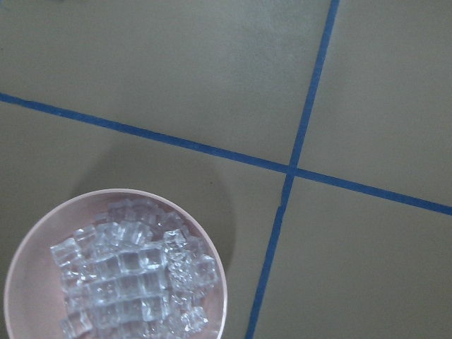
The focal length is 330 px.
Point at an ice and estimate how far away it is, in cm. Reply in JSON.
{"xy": [65, 252], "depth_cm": 34.1}
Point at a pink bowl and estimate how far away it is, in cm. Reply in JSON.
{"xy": [33, 306], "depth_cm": 32.1}
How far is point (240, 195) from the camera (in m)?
0.393
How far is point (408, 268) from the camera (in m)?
0.389
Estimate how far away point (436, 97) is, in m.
0.396
